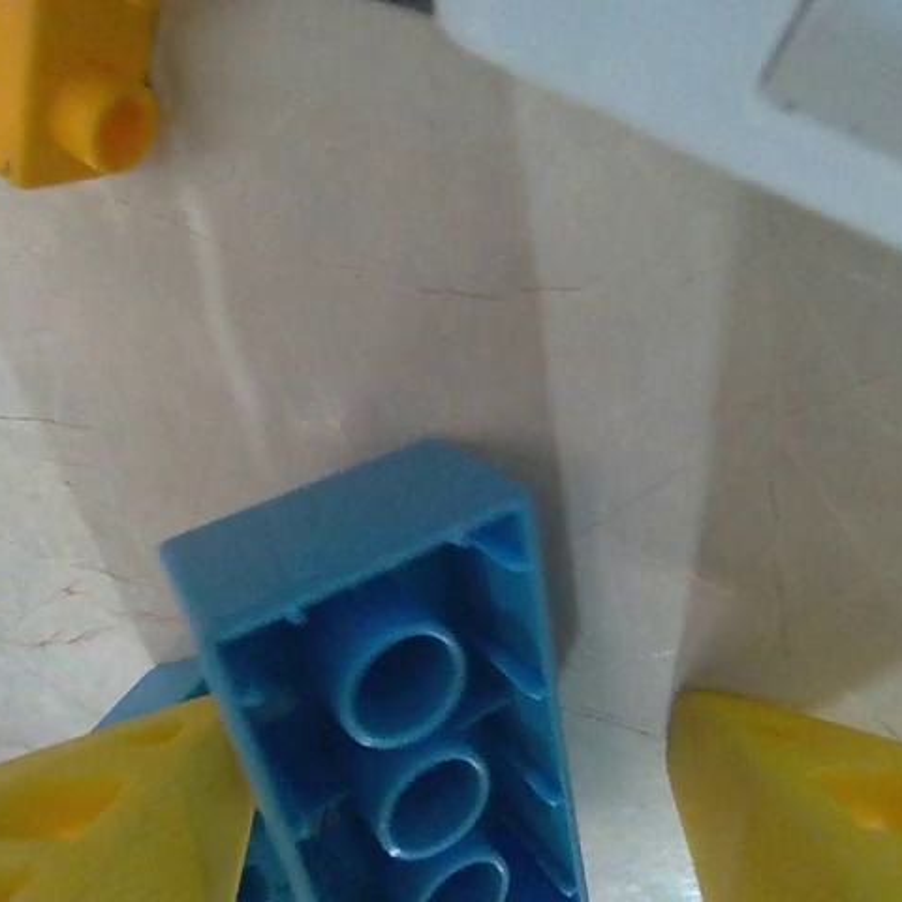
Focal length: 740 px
* **the yellow-orange lego @ (21, 85) left-right relation to gripper:** left
* **closer object to fingertips the blue lego @ (395, 715) vs the white bin @ (743, 94):** the blue lego
